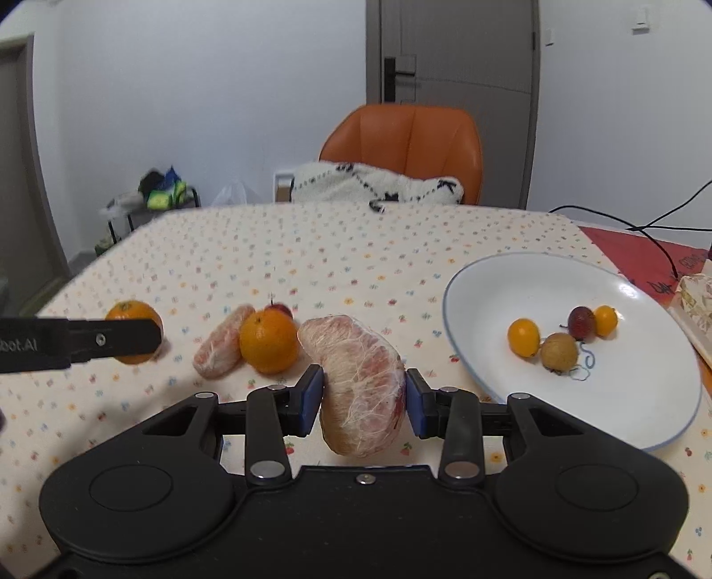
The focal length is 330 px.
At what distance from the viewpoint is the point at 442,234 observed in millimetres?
402

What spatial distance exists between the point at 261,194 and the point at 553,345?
1.767m

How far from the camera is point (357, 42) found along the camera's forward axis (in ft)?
4.161

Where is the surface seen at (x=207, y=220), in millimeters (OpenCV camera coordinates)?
(-248, -114, 470)

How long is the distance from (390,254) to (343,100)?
1.418m

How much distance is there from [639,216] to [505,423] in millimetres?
1078

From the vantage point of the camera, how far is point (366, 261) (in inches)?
13.46

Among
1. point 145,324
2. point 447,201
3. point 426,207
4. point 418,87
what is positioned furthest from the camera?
point 418,87

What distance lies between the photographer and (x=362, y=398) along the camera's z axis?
0.118 meters

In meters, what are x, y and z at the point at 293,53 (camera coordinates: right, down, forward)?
(-0.360, -1.191, 1.301)

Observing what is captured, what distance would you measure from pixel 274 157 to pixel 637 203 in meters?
1.642

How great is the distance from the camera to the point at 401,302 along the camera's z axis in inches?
10.90

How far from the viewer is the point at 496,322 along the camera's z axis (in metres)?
0.237

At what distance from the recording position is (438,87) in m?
1.365

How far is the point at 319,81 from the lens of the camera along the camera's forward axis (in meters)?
1.388

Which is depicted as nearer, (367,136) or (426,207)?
(426,207)

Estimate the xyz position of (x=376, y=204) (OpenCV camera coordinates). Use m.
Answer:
(0.016, -0.135, 0.491)

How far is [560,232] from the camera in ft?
1.369

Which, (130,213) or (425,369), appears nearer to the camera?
(425,369)

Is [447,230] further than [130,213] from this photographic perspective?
No

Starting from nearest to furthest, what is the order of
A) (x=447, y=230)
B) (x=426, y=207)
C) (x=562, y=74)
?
(x=447, y=230), (x=426, y=207), (x=562, y=74)

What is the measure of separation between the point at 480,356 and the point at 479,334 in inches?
0.83

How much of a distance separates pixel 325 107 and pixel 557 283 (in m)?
1.557
